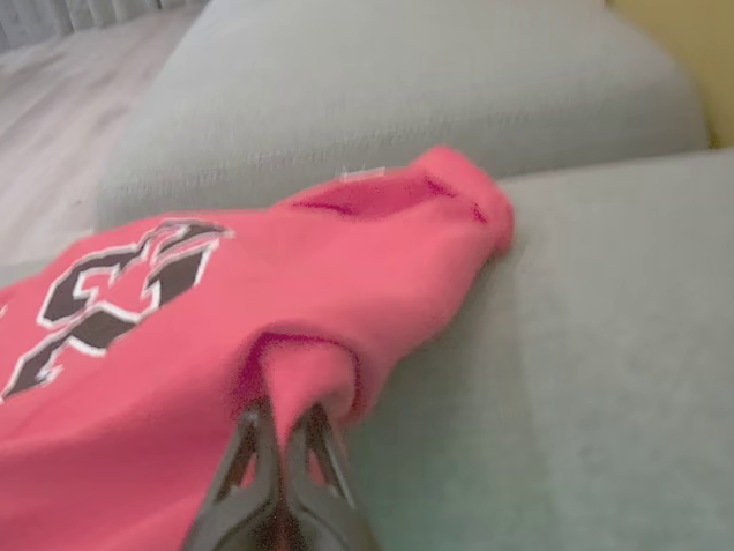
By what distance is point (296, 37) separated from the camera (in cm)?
67.2

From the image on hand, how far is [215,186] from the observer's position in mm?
514

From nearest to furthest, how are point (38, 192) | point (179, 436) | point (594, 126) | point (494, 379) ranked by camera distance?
point (179, 436)
point (494, 379)
point (594, 126)
point (38, 192)

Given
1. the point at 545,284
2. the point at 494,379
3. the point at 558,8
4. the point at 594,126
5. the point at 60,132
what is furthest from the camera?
the point at 60,132

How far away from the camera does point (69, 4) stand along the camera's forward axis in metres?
3.345

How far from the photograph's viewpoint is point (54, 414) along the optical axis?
0.420 feet

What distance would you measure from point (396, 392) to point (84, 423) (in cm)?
10.1

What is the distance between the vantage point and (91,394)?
12.8 cm

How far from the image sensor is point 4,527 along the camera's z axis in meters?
0.114

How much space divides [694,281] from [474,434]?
11.0 cm

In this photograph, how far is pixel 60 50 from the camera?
305.2 cm

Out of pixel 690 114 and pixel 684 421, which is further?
pixel 690 114

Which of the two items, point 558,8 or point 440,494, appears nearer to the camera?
point 440,494

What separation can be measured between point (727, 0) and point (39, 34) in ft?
12.641

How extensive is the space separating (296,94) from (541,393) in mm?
441

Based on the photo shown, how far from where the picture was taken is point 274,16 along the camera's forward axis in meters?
0.778

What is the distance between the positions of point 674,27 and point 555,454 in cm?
59.7

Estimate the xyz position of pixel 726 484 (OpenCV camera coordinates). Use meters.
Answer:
(0.092, 0.054, 0.153)

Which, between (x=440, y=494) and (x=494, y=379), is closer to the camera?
(x=440, y=494)

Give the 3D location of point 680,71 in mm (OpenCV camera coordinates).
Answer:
(260, -168, 549)

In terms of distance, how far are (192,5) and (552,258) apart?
3622 millimetres

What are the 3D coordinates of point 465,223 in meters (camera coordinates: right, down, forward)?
(0.039, -0.020, 0.244)

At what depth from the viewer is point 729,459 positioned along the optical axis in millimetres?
159
